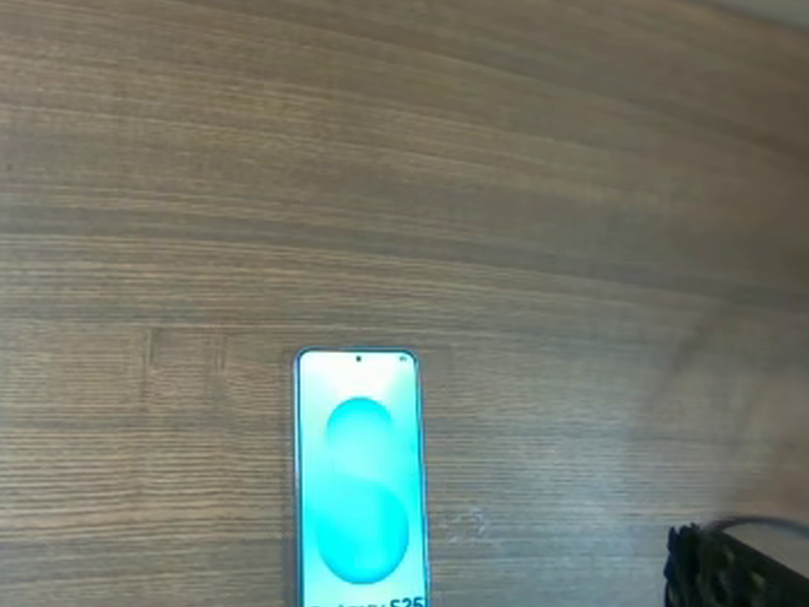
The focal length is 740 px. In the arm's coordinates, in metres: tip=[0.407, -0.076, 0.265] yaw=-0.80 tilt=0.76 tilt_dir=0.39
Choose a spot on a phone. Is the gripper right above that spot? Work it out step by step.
Phone: pixel (360, 392)
Spot straight below the gripper: (138, 503)
Offset right in the image ≈ 0.111 m
Offset up in the image ≈ 0.058 m
Image right, in the arm's axes = (cos(yaw), sin(yaw)) = (cos(-0.80), sin(-0.80)) = (0.697, -0.717)
Image up, in the arm's axes = (-sin(yaw), cos(yaw)) = (0.717, 0.697)
Move = offset right × image right + offset up × image up = 0.111 × (0.697, -0.717) + 0.058 × (0.717, 0.697) = (0.119, -0.039) m
New position = tip + move = (0.407, -0.076) + (0.119, -0.039) = (0.526, -0.115) m
Length of the move = √(0.119² + (-0.039)²) = 0.125 m
Lined up (within 0.02 m)? 0.125 ≥ 0.02, so no
